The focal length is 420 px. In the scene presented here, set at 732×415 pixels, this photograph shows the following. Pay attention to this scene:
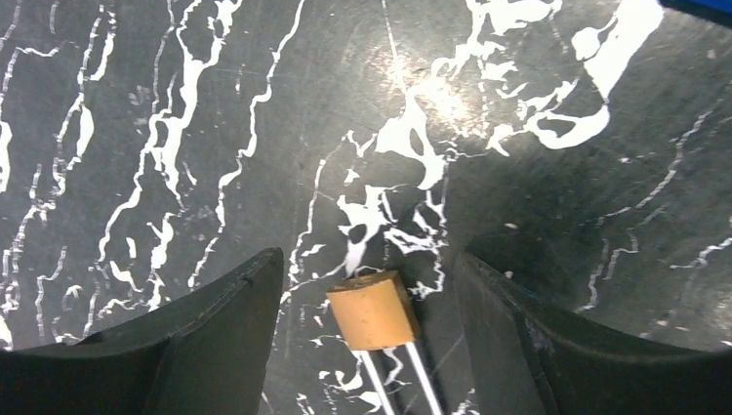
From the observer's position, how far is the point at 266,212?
183 millimetres

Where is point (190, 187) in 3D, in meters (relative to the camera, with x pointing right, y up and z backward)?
(-0.081, 0.009, -0.197)

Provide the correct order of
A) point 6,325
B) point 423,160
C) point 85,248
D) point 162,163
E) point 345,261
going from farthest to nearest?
point 6,325 > point 85,248 > point 162,163 > point 345,261 > point 423,160

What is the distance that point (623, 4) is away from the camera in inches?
4.55

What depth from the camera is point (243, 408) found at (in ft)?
0.351

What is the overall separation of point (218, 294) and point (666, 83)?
0.433ft

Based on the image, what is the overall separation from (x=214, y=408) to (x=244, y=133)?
0.117 metres

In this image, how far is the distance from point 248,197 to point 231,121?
0.108ft

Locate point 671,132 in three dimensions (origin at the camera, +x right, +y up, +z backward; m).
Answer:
(0.087, 0.021, -0.118)

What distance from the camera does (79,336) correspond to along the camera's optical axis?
0.868 feet

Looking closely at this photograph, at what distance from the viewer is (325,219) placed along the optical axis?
17.1 cm

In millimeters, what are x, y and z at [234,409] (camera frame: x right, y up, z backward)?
(-32, -49, -101)

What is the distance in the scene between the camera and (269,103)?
0.557 feet

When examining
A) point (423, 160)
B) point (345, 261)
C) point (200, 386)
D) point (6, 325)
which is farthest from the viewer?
point (6, 325)

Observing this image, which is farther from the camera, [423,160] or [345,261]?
[345,261]

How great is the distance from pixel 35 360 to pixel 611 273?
14.3 cm

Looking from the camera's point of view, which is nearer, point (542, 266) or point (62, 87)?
point (542, 266)

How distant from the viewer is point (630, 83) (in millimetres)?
119

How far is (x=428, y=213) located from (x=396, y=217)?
0.042 ft

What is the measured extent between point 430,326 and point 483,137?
0.245 ft

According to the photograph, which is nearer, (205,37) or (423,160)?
(423,160)

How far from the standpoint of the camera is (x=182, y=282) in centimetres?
21.5

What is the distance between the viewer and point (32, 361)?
0.043m
